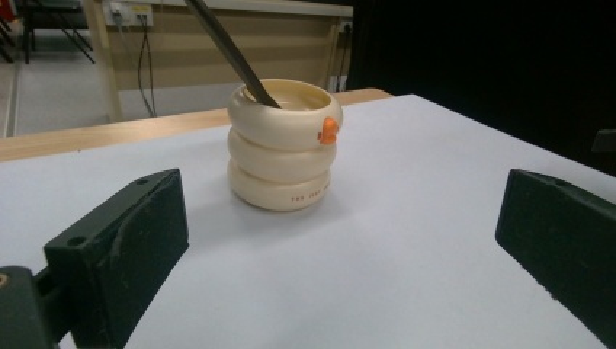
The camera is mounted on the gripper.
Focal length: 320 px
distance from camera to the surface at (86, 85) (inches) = 90.9
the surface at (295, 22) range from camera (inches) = 66.8
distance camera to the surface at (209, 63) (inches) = 61.3
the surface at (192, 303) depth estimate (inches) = 8.3
